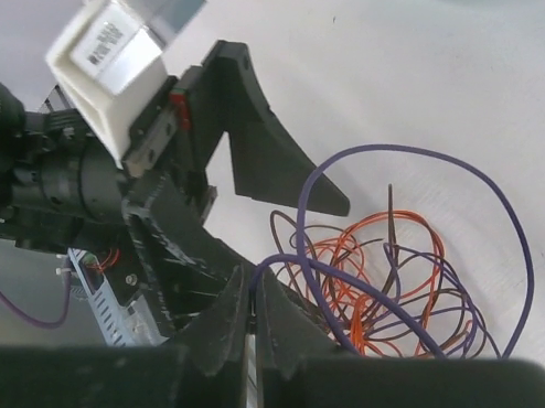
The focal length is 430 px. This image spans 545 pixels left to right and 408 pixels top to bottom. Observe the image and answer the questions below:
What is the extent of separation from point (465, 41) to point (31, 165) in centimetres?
35.6

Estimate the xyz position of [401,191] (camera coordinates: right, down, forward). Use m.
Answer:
(0.111, -0.011, 0.376)

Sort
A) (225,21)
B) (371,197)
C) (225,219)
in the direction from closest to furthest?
1. (371,197)
2. (225,219)
3. (225,21)

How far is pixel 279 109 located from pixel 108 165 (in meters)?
0.28

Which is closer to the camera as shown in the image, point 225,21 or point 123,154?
point 123,154

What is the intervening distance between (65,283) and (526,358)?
0.53 m

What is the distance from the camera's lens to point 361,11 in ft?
1.45

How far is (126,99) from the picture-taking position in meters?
0.17

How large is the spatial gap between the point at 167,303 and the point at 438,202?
9.87 inches

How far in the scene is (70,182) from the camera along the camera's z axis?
209 mm

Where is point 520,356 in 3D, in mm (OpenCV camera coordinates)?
(177, 109, 307)

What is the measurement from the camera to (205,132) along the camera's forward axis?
0.757 ft

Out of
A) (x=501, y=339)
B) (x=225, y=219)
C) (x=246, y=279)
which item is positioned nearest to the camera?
(x=246, y=279)

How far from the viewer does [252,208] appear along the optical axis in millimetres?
445

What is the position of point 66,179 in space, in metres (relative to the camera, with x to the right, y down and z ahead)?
(-0.102, -0.013, 0.209)

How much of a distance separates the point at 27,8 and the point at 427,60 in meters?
0.55

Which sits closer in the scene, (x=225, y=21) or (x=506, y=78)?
(x=506, y=78)

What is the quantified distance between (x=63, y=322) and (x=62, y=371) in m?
0.60

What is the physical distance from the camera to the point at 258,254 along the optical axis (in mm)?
428

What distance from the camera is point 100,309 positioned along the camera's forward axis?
0.52 m

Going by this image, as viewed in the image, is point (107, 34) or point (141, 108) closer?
point (107, 34)

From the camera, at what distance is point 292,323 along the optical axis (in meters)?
0.09

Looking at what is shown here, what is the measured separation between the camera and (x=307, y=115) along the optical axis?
1.445 feet
